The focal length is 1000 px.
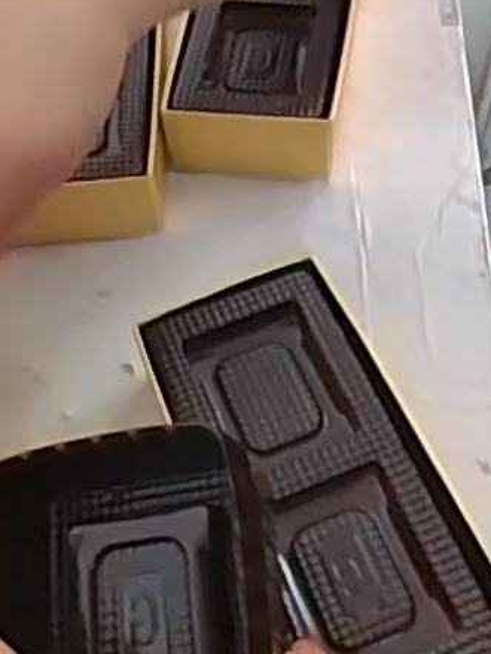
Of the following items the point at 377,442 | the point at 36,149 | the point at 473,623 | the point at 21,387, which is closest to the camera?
the point at 36,149

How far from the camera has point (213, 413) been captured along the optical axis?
271mm

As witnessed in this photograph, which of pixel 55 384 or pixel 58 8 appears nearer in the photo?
pixel 58 8

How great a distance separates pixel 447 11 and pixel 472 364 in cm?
14.9

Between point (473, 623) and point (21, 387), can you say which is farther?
point (21, 387)

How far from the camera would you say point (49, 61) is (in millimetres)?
213

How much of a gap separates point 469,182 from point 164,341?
0.120m

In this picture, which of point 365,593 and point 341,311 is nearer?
point 365,593

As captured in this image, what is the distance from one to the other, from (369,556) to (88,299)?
0.123 metres

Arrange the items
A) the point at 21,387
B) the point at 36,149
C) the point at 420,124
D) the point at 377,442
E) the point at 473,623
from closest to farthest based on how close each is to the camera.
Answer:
1. the point at 36,149
2. the point at 473,623
3. the point at 377,442
4. the point at 21,387
5. the point at 420,124

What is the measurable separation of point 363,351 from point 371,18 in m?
0.157

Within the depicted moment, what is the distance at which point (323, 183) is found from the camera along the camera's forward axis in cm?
33.1

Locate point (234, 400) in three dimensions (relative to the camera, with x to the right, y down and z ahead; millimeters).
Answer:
(-3, 19, 273)

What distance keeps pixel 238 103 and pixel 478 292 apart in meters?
0.096

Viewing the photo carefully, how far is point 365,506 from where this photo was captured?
0.828 ft

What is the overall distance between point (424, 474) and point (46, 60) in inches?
5.30

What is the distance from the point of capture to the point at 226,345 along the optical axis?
27.7cm

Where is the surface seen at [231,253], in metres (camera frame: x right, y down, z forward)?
(-0.005, -0.024, 0.324)

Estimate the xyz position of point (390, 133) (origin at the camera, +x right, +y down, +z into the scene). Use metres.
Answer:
(0.050, -0.067, 0.342)

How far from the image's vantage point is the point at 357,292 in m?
0.315

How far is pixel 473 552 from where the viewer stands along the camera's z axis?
243 mm

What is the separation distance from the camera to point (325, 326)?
10.90 inches

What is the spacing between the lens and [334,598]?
246 millimetres
